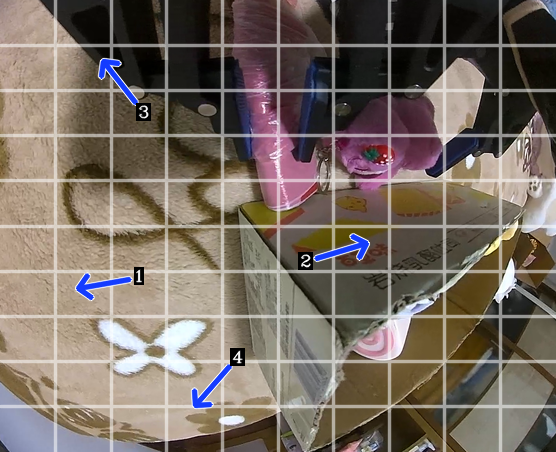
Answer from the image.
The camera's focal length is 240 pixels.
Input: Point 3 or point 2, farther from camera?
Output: point 2
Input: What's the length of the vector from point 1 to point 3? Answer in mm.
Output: 135 mm
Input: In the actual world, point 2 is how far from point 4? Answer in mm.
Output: 257 mm
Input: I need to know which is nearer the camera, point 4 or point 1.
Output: point 1
